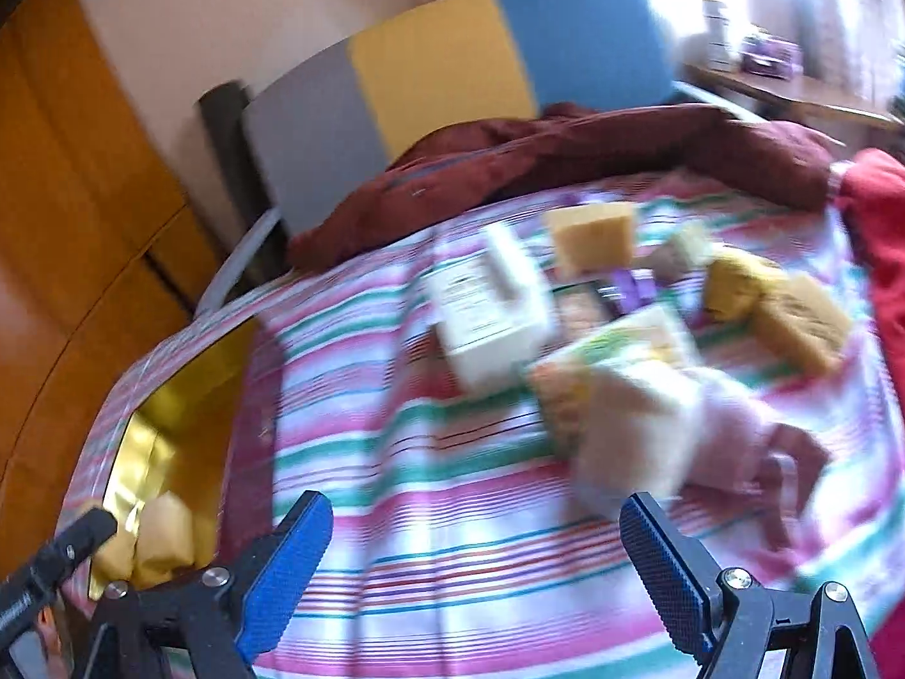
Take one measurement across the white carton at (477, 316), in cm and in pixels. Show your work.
Actual size ≈ 7.7 cm
Opposite edges: (439, 336), (547, 282)
Apparent size = √((547 - 439)² + (336 - 282)²) = 121 px
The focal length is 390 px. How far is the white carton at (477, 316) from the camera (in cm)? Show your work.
Distance from the camera = focal length · actual size / apparent size = 390 · 7.7 / 121 = 24.8 cm
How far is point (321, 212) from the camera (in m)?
0.936
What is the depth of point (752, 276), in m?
0.210
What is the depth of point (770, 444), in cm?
15.1
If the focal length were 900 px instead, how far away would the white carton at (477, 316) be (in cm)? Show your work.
Distance from the camera = focal length · actual size / apparent size = 900 · 7.7 / 121 = 57.3 cm
